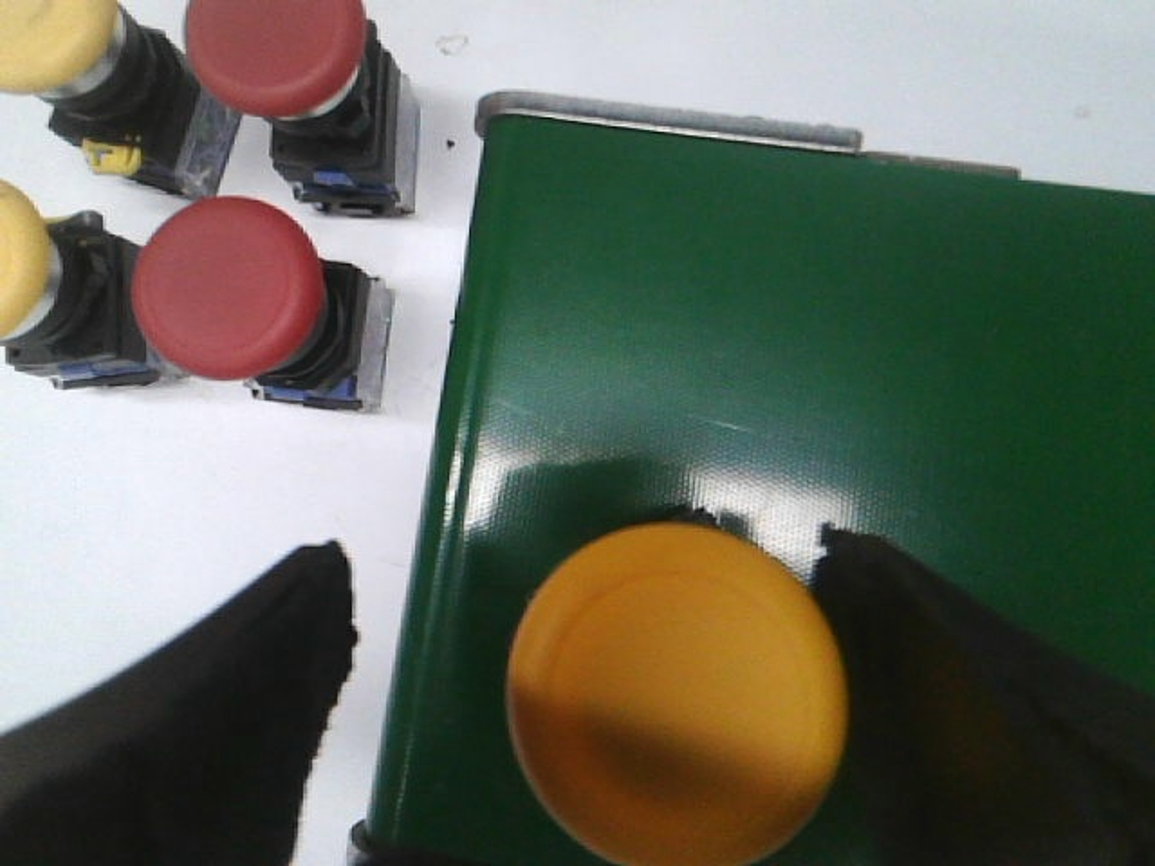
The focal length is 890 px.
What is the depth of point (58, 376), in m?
0.235
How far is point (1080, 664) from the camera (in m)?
0.081
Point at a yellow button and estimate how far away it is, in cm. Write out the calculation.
Position in the image: (675, 686)
Edges: (508, 694), (845, 694)
Apparent size = 845 - 508 = 337 px
Physical size ≈ 3.9 cm
Depth = focal length · physical size / apparent size = 890 · 3.9 / 337 = 10.3 cm
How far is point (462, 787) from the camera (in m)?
0.172
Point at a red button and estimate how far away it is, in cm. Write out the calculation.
Position in the image: (226, 280)
Edges: (163, 354), (295, 223)
Apparent size = √((295 - 163)² + (354 - 223)²) = 186 px
Physical size ≈ 3.7 cm
Depth = focal length · physical size / apparent size = 890 · 3.7 / 186 = 17.7 cm
